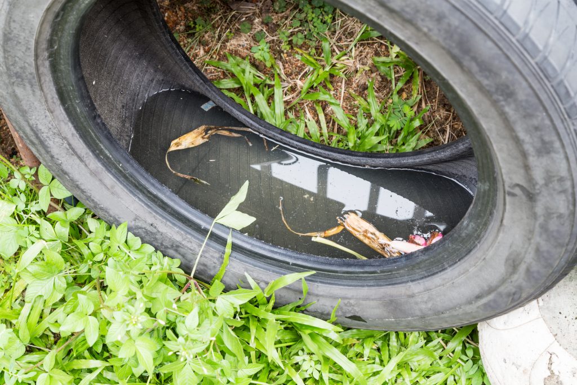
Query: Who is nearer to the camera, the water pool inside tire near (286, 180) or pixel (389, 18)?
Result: pixel (389, 18)
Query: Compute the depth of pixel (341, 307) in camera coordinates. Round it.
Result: 70 centimetres
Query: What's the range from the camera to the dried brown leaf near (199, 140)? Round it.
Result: 85 centimetres
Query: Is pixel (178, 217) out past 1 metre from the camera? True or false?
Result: false
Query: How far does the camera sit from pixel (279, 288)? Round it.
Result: 72 centimetres
